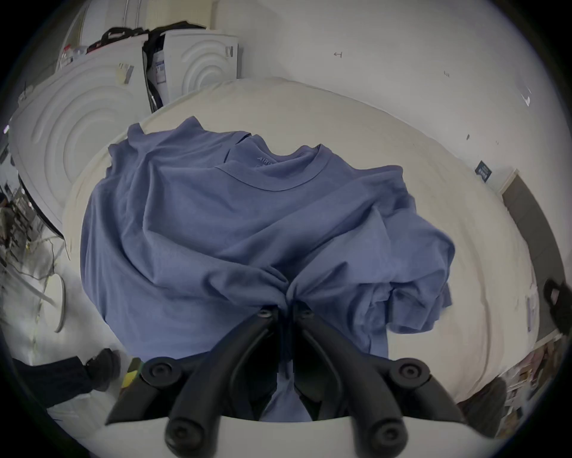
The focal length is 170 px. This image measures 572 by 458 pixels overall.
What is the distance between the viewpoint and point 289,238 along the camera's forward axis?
15.4 centimetres

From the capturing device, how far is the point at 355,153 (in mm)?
254

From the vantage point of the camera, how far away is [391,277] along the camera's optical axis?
0.15 meters

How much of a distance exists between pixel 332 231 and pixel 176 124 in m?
0.36

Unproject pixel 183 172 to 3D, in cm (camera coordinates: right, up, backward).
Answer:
(-12.0, 6.7, -16.7)

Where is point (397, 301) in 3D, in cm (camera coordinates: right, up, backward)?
(11.7, -7.5, -14.2)

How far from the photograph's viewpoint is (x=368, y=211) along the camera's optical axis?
0.19 metres

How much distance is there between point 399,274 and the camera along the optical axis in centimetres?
14.8

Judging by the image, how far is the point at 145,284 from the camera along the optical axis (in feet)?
0.39

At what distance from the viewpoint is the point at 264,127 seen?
261 millimetres

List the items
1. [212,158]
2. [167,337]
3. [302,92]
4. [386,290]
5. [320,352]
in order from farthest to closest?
[302,92]
[212,158]
[386,290]
[167,337]
[320,352]

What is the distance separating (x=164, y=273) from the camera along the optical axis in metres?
0.12

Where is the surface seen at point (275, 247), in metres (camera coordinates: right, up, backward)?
(-0.010, -0.015, -0.151)

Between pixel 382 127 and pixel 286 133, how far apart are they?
32.6 centimetres

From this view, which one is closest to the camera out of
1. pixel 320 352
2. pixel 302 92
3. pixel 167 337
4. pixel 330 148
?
pixel 320 352

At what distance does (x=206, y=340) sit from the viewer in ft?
0.36

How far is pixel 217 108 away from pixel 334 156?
297 millimetres

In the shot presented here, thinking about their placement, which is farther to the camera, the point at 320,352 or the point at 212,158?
the point at 212,158

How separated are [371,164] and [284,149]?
0.480 ft

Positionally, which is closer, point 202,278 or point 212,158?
point 202,278

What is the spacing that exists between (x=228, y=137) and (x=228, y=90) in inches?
13.58

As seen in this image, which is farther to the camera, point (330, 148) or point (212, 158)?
point (330, 148)

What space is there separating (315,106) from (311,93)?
0.17m
